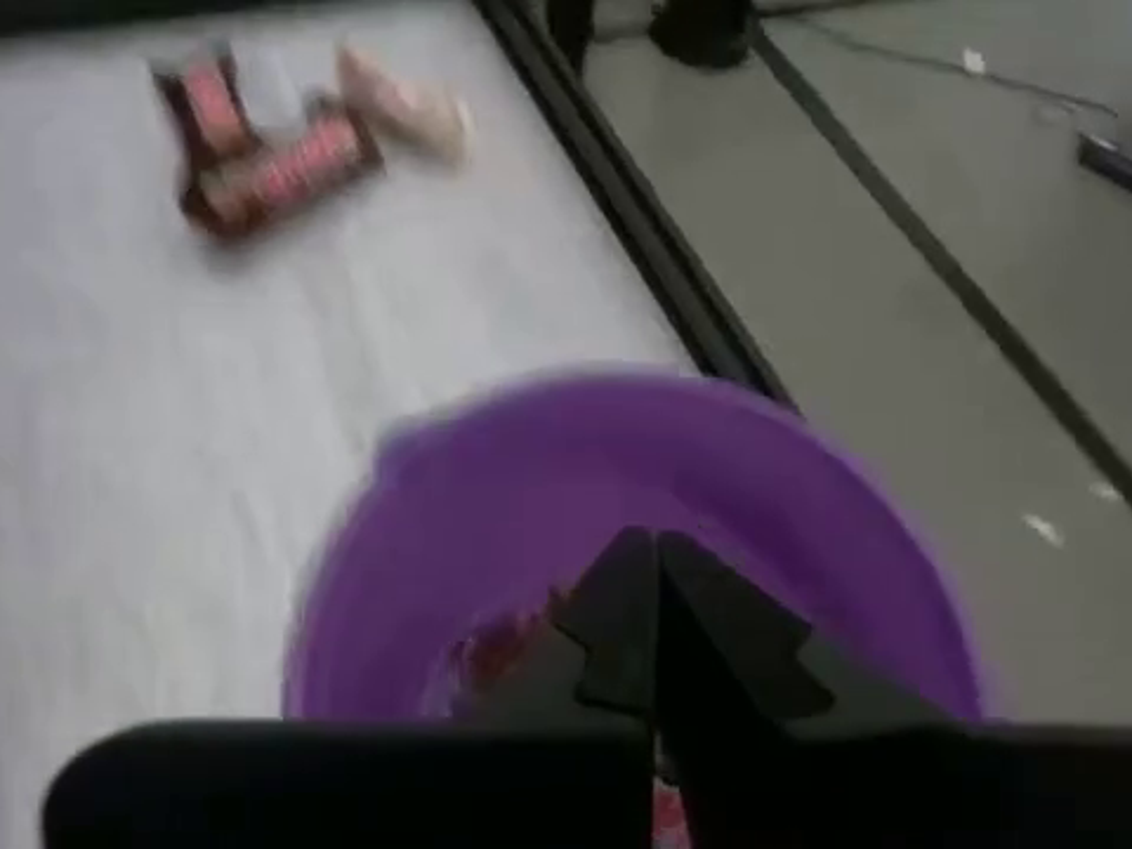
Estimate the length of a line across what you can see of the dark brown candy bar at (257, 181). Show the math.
Real size ≈ 9.1 cm
Opposite edges: (189, 217), (365, 125)
Apparent size = √((365 - 189)² + (217 - 125)²) = 199 px
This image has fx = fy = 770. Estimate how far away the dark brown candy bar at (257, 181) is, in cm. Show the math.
Depth = focal length × real size / apparent size = 770 × 9.1 / 199 = 35.2 cm
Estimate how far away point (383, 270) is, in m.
0.344
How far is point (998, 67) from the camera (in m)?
2.053
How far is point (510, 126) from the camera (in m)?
0.404
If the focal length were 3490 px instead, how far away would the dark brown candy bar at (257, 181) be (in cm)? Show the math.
Depth = focal length × real size / apparent size = 3490 × 9.1 / 199 = 159.6 cm
